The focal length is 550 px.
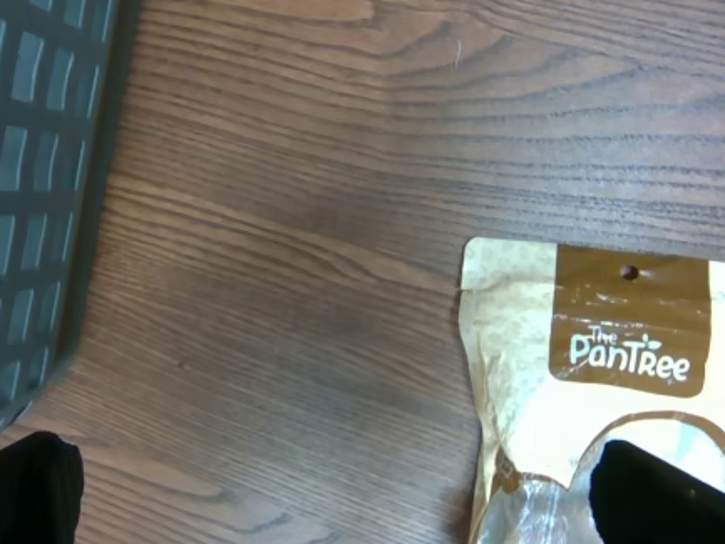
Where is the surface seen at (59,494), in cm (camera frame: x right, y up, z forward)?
(-5.3, -3.9, 9.1)

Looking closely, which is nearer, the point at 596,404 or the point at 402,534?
the point at 596,404

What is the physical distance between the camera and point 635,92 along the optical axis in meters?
0.266

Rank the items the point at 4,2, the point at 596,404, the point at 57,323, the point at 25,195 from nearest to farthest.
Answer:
the point at 4,2 → the point at 25,195 → the point at 596,404 → the point at 57,323

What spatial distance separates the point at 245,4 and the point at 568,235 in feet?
0.679

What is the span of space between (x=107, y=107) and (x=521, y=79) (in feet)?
0.717

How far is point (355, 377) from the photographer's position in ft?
0.986

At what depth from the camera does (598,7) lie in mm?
264

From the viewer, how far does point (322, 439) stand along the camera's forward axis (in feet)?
1.008

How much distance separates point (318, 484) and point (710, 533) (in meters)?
0.266

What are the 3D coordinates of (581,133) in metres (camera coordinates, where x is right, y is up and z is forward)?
(0.106, 0.068, 0.271)

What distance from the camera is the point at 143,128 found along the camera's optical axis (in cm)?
30.2

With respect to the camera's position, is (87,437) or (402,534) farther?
(87,437)

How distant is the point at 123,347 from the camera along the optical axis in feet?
1.046

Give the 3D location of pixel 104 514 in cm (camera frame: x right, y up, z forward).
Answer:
(-16.4, -15.5, 33.4)

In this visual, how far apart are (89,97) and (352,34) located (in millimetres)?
134

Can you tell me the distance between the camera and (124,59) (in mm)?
293

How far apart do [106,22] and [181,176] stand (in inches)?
3.37

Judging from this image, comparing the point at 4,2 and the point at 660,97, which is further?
the point at 660,97

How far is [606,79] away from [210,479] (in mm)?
306

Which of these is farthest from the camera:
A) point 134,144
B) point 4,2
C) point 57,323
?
point 134,144

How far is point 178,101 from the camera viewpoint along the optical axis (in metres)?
0.297

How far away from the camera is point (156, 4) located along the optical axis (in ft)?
0.960
